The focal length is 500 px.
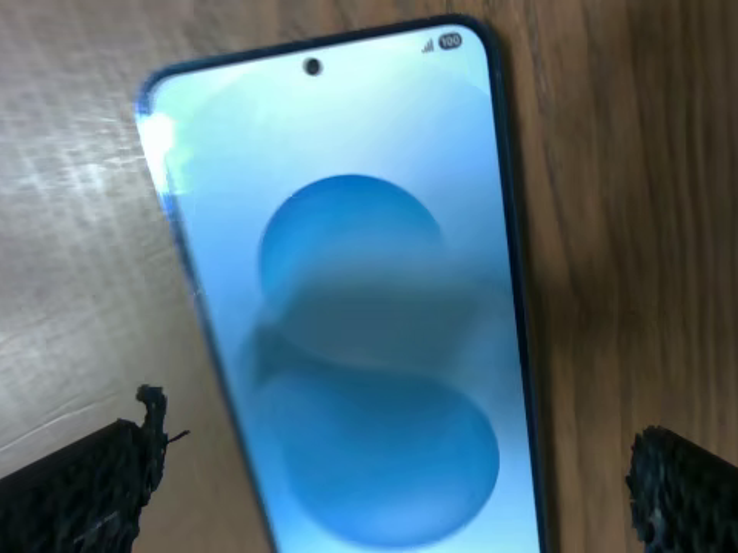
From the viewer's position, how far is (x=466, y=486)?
13.4cm

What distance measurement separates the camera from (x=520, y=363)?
0.405 ft

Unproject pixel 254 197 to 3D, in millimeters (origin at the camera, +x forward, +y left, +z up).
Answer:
(114, 26, 18)

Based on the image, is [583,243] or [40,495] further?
[583,243]

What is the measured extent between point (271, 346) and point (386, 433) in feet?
0.123

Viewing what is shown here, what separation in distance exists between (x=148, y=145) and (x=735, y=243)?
0.146 m

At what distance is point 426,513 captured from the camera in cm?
13.7

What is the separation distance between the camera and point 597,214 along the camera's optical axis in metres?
0.120

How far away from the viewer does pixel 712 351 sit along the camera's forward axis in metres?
0.130

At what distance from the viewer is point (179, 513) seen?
0.145 meters

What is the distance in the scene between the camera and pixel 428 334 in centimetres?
12.2

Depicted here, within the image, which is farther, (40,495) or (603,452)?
(603,452)

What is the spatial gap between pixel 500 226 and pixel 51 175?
10.5 cm

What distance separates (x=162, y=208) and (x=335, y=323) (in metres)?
0.049

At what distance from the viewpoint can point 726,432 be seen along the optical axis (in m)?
0.137

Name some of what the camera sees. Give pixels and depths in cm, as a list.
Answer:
- phone [359,292]: 11.9 cm

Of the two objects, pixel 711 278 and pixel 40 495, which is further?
pixel 711 278

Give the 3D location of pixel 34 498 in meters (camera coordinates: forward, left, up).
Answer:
(0.070, 0.046, -0.030)
